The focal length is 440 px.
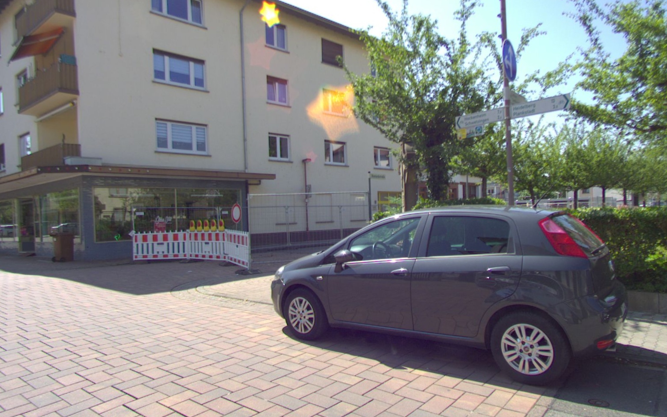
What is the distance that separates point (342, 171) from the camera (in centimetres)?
2591

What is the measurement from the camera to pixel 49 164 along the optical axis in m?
17.0

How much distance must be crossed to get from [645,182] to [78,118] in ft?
99.6

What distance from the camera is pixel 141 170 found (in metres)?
16.6

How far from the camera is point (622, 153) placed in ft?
63.5

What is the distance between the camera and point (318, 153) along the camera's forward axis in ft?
80.9

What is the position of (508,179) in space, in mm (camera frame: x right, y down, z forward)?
(6912, -1099, 17352)

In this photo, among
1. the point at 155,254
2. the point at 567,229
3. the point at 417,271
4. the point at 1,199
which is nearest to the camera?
the point at 567,229

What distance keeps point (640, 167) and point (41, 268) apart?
96.2 feet

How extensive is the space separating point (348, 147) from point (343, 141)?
542mm

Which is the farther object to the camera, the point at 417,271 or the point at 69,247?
the point at 69,247

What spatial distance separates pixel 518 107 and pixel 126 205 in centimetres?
2365

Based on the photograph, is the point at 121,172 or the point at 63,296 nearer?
the point at 63,296

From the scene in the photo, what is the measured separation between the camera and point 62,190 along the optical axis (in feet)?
58.2

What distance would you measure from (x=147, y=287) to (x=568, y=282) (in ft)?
28.7

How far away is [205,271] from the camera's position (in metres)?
12.5

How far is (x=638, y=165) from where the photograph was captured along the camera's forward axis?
70.7 ft

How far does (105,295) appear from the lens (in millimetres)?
8732

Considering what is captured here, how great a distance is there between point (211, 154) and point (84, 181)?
5425 millimetres

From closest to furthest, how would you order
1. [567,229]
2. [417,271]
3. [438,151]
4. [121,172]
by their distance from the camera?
1. [567,229]
2. [417,271]
3. [438,151]
4. [121,172]

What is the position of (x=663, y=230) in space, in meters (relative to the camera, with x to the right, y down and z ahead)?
(4.04, 0.26, 5.34)

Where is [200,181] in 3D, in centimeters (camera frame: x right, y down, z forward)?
(-594, -116, 1980)

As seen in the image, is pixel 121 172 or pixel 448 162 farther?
pixel 121 172
